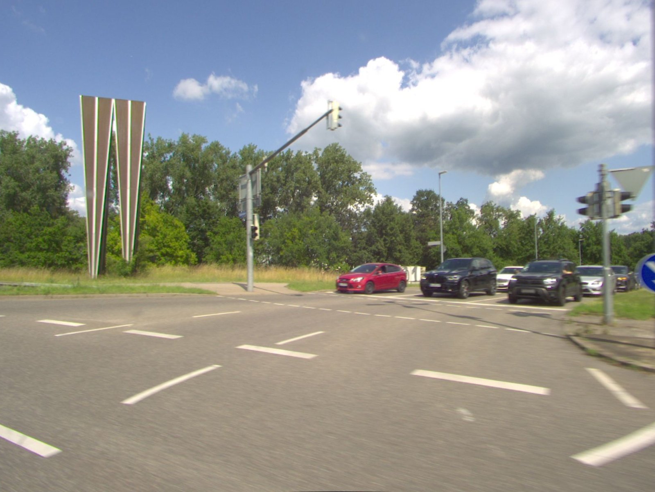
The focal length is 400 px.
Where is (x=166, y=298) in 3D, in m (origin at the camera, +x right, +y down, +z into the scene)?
(-5.74, 1.80, 14.50)

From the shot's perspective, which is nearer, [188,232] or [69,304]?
[69,304]

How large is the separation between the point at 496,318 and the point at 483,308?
2.66 m

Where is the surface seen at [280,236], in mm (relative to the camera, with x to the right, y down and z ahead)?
(-7396, -1455, 64163)

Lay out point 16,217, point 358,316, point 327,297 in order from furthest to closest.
point 16,217 > point 327,297 > point 358,316

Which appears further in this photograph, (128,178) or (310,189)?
(310,189)

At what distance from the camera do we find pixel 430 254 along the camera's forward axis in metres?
69.7

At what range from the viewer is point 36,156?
68.7 metres

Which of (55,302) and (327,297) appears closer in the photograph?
(55,302)

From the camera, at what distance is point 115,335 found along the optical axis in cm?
773

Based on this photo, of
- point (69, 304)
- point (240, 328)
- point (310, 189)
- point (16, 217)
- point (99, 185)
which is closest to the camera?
point (240, 328)

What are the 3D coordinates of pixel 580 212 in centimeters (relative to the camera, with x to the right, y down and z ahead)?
(593, -76, 929)

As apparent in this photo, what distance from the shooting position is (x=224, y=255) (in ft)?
196

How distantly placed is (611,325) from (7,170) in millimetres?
85350

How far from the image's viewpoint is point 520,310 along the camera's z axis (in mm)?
12343

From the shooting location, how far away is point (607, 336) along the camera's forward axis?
720 centimetres

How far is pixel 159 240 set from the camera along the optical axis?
57.0 metres

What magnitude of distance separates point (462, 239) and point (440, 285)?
52.5 metres

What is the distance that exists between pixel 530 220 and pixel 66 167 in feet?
281

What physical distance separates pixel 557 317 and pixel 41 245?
6366 centimetres

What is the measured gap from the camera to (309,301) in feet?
47.3

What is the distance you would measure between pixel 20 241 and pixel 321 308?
60.8 metres

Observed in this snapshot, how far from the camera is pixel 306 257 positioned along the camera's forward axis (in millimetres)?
64904
